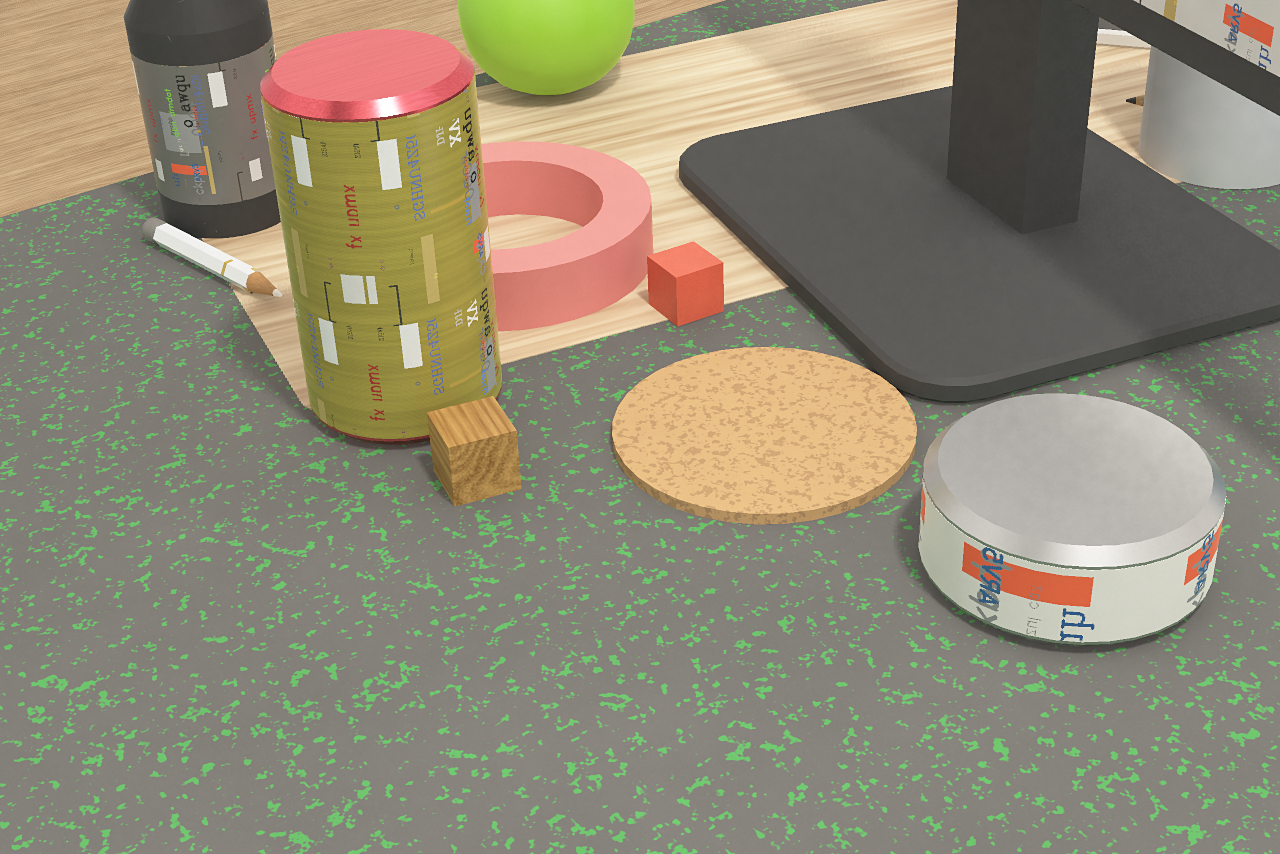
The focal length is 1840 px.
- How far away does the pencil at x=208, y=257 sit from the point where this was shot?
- ~710 mm
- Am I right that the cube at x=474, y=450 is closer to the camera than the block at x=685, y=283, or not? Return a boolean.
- true
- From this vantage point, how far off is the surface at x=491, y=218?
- ~747 mm
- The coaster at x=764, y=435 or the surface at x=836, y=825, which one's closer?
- the surface at x=836, y=825
